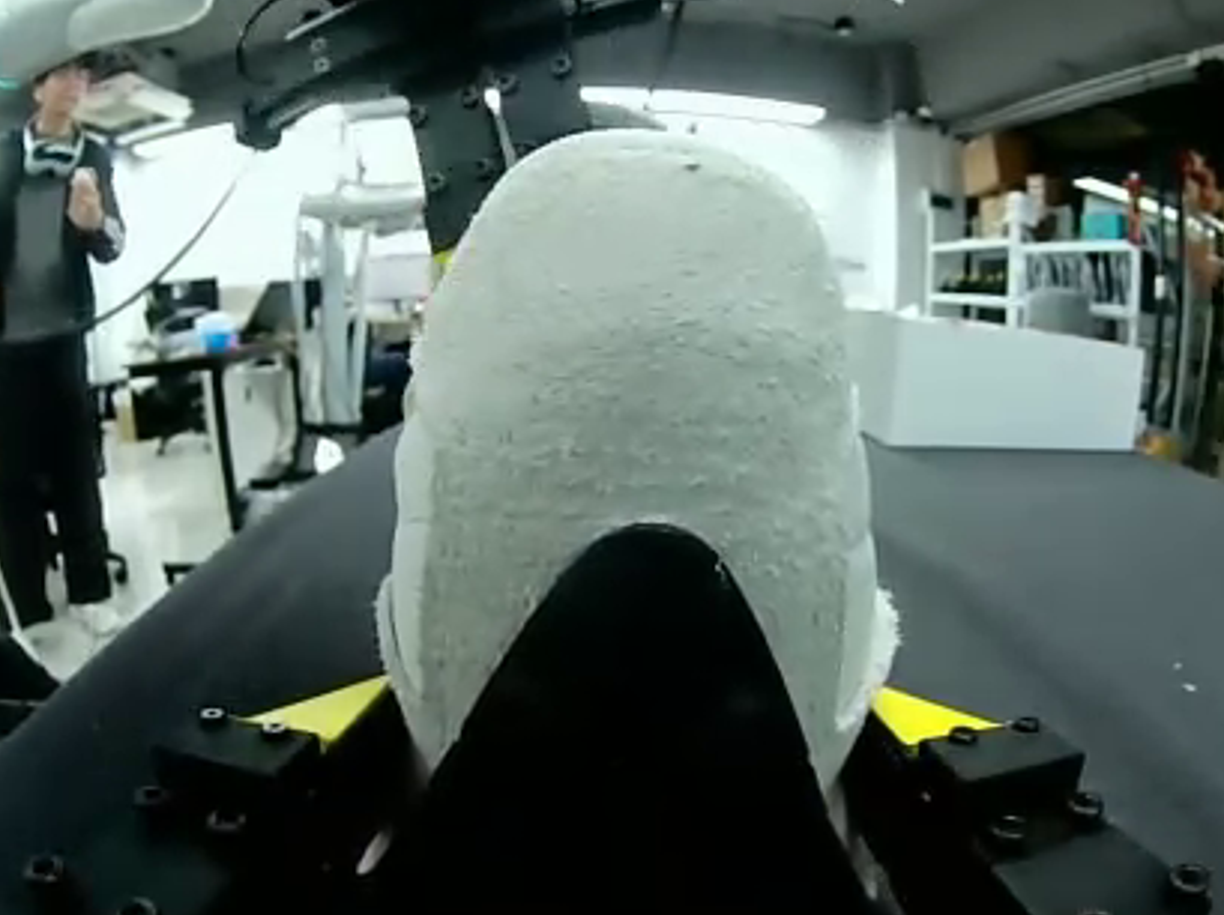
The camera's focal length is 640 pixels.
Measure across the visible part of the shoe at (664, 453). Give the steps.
Real span: about 5.9 cm
Edges: (400, 442), (866, 463)
Span in pixels = sqrt((866 - 400)^2 + (463 - 442)^2) = 466 px
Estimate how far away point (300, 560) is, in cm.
23.6
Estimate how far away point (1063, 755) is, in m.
0.06
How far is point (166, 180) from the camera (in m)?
3.96
